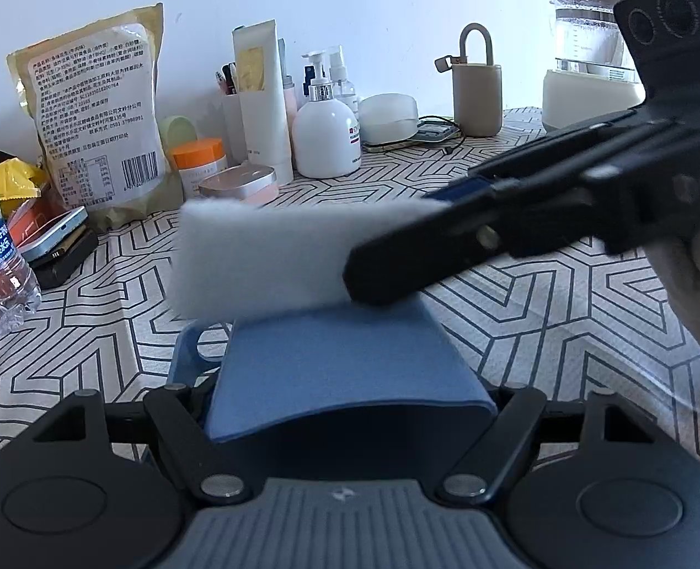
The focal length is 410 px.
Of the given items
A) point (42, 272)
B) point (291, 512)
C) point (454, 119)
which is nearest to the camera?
point (291, 512)

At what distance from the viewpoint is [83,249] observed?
32.5cm

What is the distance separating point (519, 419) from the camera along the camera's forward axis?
0.08 m

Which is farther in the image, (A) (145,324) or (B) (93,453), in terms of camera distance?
(A) (145,324)

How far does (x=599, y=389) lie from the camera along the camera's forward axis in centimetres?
16.3

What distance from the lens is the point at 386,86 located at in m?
0.59

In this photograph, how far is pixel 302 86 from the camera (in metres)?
0.42

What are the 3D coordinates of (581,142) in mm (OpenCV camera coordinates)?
(84, -51, 126)

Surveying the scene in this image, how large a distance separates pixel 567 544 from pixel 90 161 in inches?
17.07

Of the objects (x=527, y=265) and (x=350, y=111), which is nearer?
(x=527, y=265)

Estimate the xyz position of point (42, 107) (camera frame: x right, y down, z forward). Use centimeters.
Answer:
(-30.5, -17.5, 29.7)

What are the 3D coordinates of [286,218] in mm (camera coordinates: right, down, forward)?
(-18, -19, 114)

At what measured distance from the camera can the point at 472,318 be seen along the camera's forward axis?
0.22m

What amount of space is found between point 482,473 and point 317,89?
42.7 cm

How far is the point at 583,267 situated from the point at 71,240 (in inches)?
16.53

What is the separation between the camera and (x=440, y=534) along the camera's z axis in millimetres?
52

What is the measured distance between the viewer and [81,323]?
250 mm

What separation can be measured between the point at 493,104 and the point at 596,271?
363 millimetres

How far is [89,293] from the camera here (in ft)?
0.94

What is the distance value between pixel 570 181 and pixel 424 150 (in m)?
0.43

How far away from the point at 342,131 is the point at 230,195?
0.14 metres

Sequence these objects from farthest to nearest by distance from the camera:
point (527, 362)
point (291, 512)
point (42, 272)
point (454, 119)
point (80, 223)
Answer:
point (454, 119), point (80, 223), point (42, 272), point (527, 362), point (291, 512)

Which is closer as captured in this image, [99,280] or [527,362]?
[527,362]
